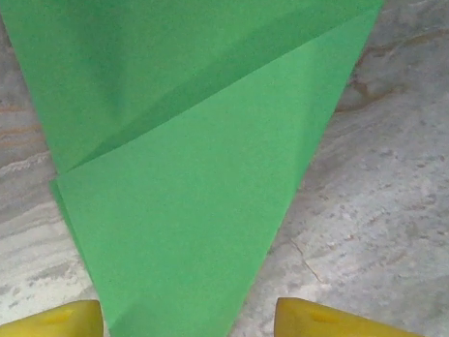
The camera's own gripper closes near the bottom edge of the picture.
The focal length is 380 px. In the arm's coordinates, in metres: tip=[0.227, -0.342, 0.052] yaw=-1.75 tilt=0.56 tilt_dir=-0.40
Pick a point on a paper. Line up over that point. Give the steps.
Paper: at (187, 70)
Spot straight below the gripper: (174, 294)
Error right in the image ~ 0.003 m
Error up in the image ~ 0.073 m
Image right, in the arm's axes = (cos(yaw), sin(yaw)) = (cos(-1.75), sin(-1.75)) = (-0.178, -0.984)
Image up, in the arm's axes = (-sin(yaw), cos(yaw)) = (0.984, -0.178)
Move = error right * image right + error up * image up = 0.003 * (-0.178, -0.984) + 0.073 * (0.984, -0.178) = (0.071, -0.016) m
Target = tip + move = (0.227, -0.342) + (0.071, -0.016) = (0.298, -0.358) m
Length of the move = sqrt(0.071**2 + (-0.016)**2) = 0.073 m
Already lined up (within 0.02 m)? 0.073 >= 0.02, so no
